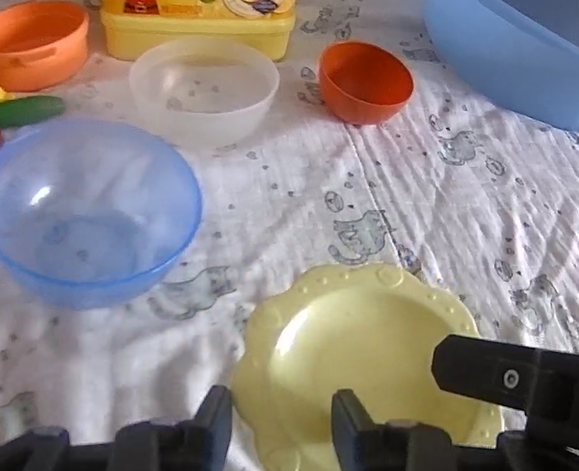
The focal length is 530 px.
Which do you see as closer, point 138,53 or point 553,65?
point 553,65

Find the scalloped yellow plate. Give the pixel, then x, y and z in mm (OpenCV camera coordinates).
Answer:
(367, 342), at (28, 38, 184)

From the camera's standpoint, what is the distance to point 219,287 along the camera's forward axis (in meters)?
0.26

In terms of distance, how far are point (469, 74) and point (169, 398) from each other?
0.35 metres

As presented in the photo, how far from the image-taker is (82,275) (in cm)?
24.6

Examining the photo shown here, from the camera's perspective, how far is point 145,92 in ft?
1.02

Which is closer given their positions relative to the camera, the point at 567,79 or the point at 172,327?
the point at 172,327

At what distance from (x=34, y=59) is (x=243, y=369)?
0.28 meters

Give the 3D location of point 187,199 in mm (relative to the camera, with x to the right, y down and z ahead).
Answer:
(-48, -17, 245)

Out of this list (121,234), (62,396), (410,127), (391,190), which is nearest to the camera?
(62,396)

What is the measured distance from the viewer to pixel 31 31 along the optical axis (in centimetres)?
37.7

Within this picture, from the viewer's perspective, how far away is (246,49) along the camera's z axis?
0.34 m

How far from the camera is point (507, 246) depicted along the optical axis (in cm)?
30.5

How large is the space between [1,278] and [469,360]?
0.22 meters

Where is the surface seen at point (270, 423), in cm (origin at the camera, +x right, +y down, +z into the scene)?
(-0.6, 5.8, 15.6)

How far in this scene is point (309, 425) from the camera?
6.29 inches

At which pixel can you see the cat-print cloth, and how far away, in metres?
[559,214], 0.335 metres

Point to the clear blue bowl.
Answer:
(87, 222)

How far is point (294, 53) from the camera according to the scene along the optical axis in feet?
1.34

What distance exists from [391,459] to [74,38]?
1.150 ft
